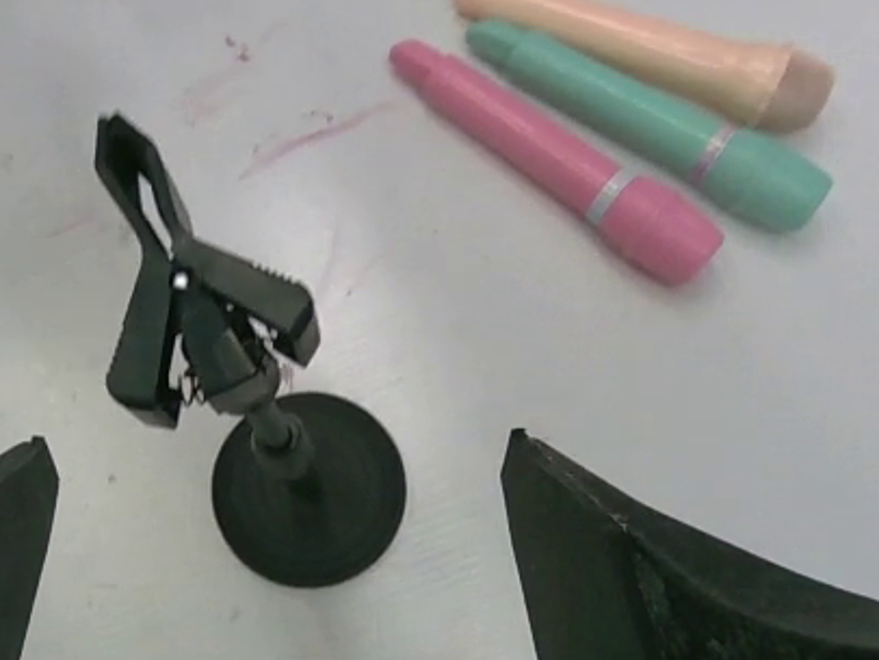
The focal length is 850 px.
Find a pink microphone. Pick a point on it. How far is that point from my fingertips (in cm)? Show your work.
Where the fingertips would meet: pixel (278, 459), depth ≈ 14.9 cm
Pink microphone: pixel (646, 221), depth ≈ 47.7 cm
Forward = object depth - fingertip depth = 47.7 - 14.9 = 32.8 cm
Right of the fingertips ≈ 19.3 cm
Down from the fingertips ≈ -9.0 cm
Total distance = √(forward² + right² + down²) = √(32.8² + 19.3² + (-9.0)²) = 39.1 cm
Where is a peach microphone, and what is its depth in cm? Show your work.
Pixel: (771, 87)
Edge pixels: (458, 7), (825, 99)
Size in pixels = √((825 - 458)² + (99 - 7)²) = 378 px
Physical size ≈ 22.8 cm
Distance from the camera = focal length × physical size / size in pixels = 850 × 22.8 / 378 = 51.3 cm
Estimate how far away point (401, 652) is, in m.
0.457
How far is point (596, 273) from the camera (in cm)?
51.1
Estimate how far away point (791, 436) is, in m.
0.472
